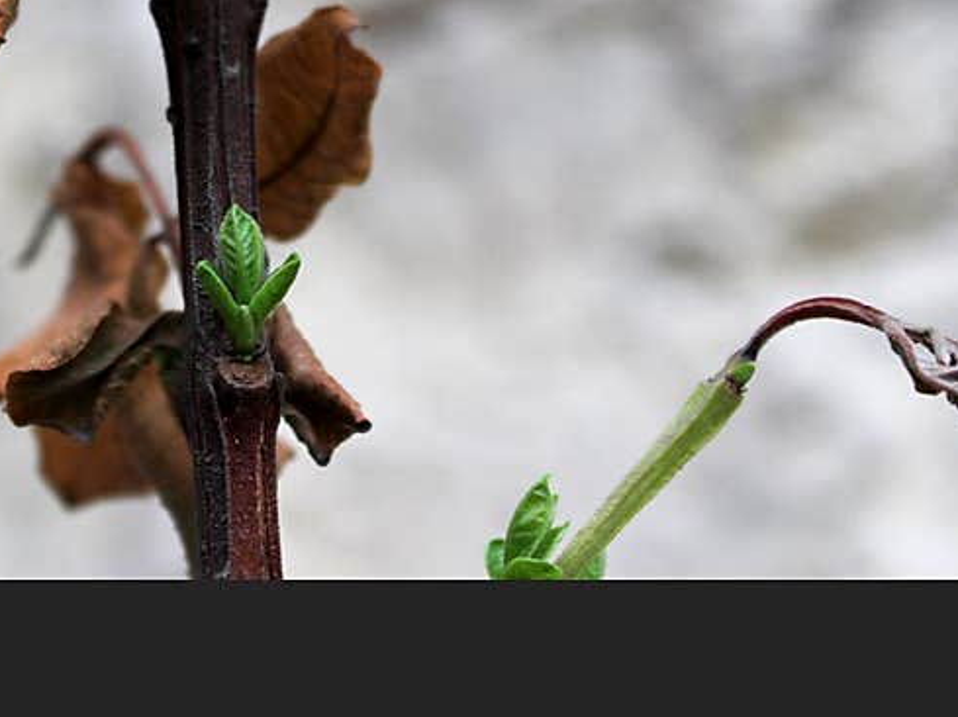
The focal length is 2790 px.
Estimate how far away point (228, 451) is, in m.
0.266
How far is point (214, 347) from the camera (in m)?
0.267
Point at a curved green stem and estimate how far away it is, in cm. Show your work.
Position in the image: (659, 465)
Edge pixels: (563, 576), (751, 361)
Size in pixels = √((751 - 563)² + (576 - 361)²) = 286 px
Actual size ≈ 2.8 cm
Distance from the camera = focal length × actual size / size in pixels = 2790 × 2.8 / 286 = 27.3 cm
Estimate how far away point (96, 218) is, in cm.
34.3
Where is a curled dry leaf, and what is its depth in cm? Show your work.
Position in the image: (100, 361)
Edge pixels: (85, 157), (108, 494)
Size in pixels = √((108 - 85)² + (494 - 157)²) = 338 px
Actual size ≈ 3.8 cm
Distance from the camera = focal length × actual size / size in pixels = 2790 × 3.8 / 338 = 31.4 cm
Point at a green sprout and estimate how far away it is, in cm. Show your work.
Position in the image: (243, 279)
Edge pixels: (238, 204), (251, 353)
Size in pixels = √((251 - 238)² + (353 - 204)²) = 150 px
Actual size ≈ 1.4 cm
Distance from the camera = focal length × actual size / size in pixels = 2790 × 1.4 / 150 = 26.0 cm
